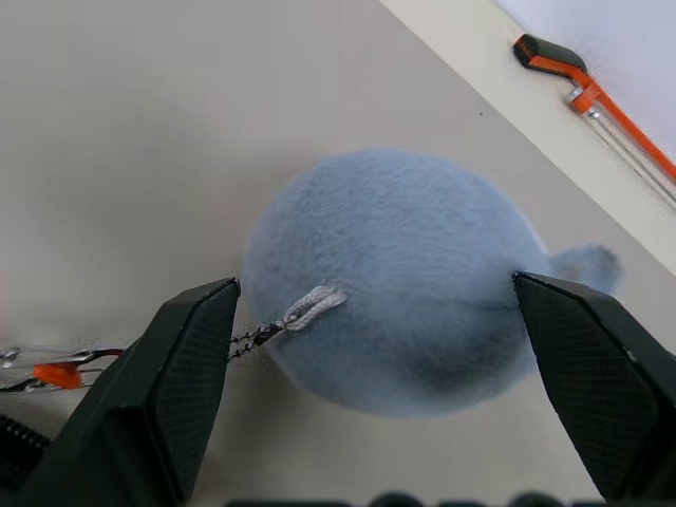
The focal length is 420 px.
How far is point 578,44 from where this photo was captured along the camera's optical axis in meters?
0.470

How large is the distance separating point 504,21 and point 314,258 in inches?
19.19

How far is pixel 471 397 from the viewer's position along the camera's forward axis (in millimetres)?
97

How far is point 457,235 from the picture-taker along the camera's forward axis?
0.098m

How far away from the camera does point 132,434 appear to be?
0.060 m

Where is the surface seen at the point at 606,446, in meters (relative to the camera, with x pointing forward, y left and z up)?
(0.071, -0.047, -0.034)

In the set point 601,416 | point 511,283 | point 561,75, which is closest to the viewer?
point 601,416

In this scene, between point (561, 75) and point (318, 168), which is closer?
point (318, 168)

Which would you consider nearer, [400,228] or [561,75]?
[400,228]

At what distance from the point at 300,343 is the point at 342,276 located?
18 mm

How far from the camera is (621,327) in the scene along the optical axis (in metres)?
0.070

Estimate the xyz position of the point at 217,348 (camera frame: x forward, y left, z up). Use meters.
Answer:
(0.086, 0.024, -0.020)

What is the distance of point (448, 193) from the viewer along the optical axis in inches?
4.00

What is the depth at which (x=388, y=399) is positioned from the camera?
0.093 metres

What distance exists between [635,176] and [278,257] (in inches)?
18.44

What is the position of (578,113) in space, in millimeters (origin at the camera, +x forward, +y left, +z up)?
(431, -257, 145)

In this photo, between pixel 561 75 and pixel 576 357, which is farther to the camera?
pixel 561 75

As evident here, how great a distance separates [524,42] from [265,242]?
42.6 cm

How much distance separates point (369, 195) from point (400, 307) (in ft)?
0.091

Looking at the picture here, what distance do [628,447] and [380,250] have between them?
5.6 centimetres

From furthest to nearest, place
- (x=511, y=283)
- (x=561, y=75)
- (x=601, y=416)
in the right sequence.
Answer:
(x=561, y=75), (x=511, y=283), (x=601, y=416)

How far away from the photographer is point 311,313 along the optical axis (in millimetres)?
91

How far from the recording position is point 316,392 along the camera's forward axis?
9.7 cm
